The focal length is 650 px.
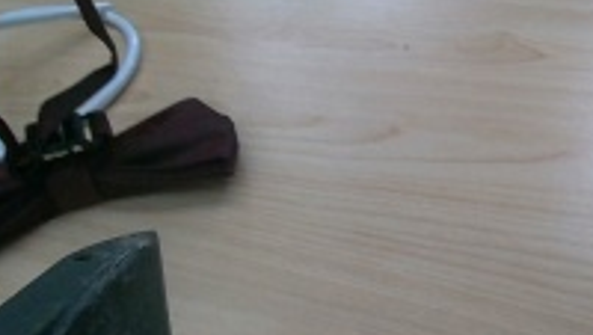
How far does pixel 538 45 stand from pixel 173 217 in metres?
0.17

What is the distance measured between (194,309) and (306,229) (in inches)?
1.78

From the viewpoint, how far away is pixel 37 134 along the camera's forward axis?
0.789ft

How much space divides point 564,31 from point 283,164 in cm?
14.1

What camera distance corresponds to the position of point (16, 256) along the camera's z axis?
24.4 cm

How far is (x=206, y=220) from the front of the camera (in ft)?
0.78

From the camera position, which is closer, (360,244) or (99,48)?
(360,244)

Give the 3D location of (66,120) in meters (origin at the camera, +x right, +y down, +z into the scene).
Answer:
(-0.077, -0.016, 0.240)

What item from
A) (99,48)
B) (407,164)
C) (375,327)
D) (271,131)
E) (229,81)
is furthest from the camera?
(99,48)

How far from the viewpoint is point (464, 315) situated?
0.18m

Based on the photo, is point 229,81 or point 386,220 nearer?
point 386,220

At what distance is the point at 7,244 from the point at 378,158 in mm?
137

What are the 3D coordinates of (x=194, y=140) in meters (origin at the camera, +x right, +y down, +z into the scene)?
(-0.036, -0.009, 0.250)

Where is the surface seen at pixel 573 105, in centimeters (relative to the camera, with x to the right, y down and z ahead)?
(10.8, -2.5, 24.1)

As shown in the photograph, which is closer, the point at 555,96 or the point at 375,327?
the point at 375,327

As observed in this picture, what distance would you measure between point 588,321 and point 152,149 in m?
0.16

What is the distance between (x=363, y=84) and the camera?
280mm

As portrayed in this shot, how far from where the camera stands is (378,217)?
21.9 centimetres

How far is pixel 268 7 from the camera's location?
1.127 feet

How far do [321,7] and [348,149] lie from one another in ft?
0.37

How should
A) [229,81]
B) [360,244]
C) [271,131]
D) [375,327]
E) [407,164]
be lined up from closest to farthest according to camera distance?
[375,327] → [360,244] → [407,164] → [271,131] → [229,81]

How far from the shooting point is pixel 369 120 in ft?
0.86

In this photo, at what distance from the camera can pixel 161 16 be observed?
1.169 feet
